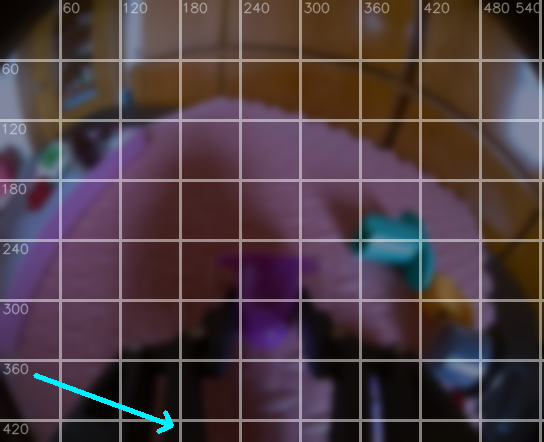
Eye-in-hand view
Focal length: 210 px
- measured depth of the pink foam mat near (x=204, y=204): 175 millimeters.
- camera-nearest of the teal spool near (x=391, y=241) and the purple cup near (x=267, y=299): The purple cup.
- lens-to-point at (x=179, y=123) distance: 287 millimeters.
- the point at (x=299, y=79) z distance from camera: 305 millimeters.
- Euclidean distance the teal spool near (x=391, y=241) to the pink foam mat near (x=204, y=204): 153 millimeters.
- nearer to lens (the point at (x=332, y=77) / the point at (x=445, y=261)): The point at (x=445, y=261).
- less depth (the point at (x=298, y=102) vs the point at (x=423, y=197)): The point at (x=423, y=197).
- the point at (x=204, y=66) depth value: 367 millimeters.
